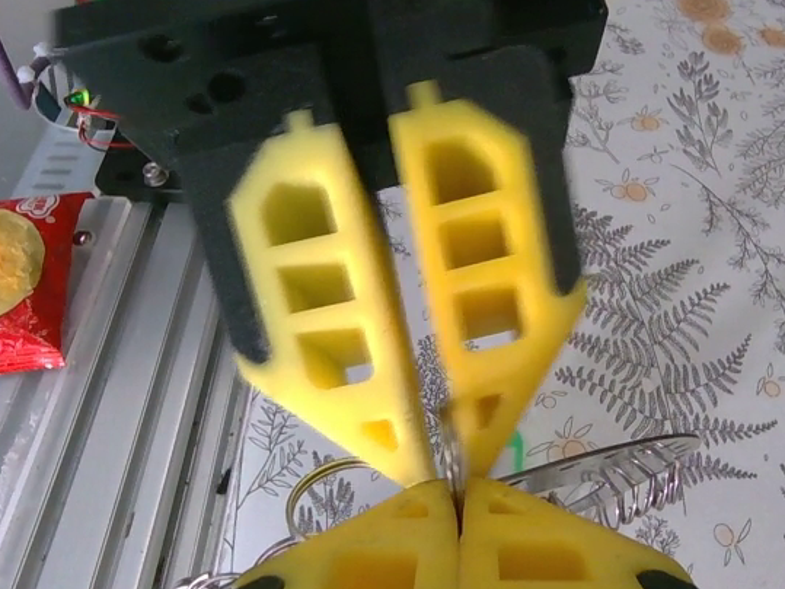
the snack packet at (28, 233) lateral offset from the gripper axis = left: 7.9 inches
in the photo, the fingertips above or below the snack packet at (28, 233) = below
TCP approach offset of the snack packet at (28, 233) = 7.3 inches
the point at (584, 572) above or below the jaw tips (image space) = below
